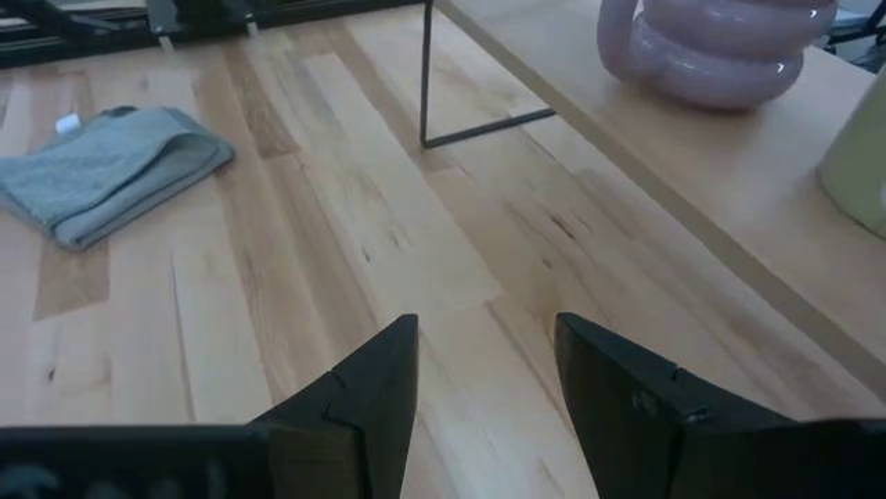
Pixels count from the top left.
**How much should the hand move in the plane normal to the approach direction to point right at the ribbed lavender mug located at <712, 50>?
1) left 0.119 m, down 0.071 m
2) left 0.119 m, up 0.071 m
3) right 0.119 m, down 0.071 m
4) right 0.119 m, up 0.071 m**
4

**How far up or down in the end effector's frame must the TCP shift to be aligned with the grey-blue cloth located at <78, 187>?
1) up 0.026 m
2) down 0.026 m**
2

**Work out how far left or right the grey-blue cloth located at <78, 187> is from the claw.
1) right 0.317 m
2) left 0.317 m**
2

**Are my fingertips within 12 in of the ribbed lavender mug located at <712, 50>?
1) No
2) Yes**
2

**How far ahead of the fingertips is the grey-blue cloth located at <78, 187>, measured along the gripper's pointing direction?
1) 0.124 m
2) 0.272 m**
2

